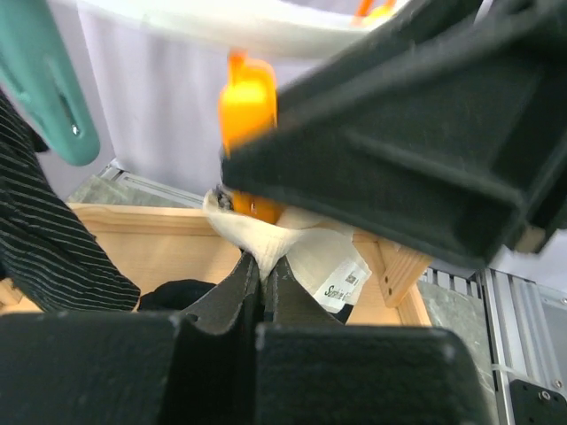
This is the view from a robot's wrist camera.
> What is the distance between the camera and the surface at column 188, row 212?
53.1 cm
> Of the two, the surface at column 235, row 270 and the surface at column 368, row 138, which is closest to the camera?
the surface at column 368, row 138
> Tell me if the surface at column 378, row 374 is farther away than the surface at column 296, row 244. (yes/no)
no
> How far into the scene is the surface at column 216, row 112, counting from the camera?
53.4 cm
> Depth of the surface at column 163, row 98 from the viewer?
54.8 cm
